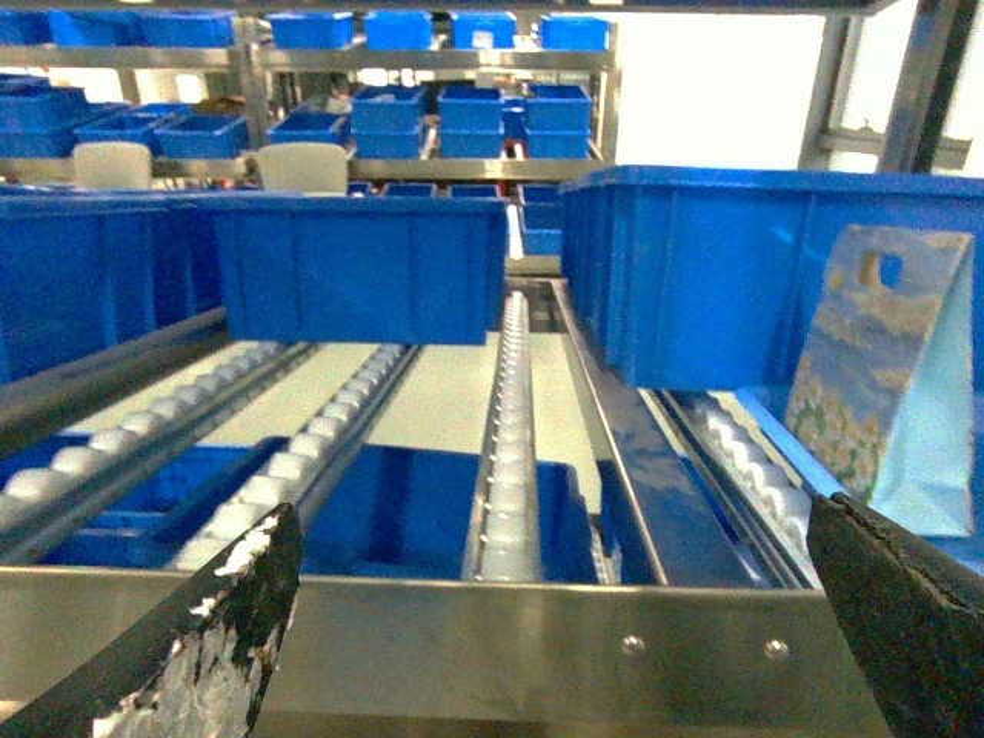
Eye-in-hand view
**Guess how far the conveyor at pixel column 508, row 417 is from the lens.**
511 mm

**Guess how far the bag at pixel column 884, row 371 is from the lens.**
318 mm

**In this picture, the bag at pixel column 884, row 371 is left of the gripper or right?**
right

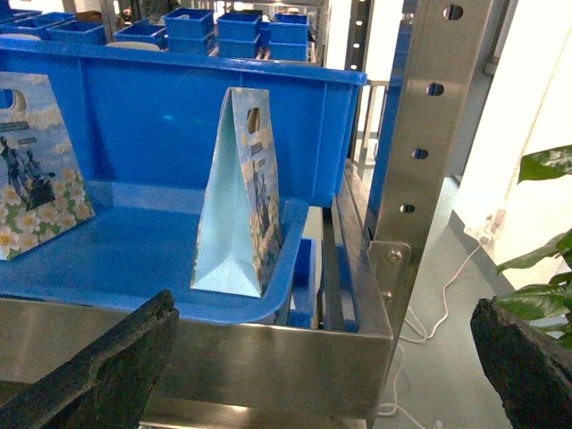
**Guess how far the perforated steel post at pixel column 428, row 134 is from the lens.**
281 mm

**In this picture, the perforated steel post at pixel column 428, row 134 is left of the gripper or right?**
right

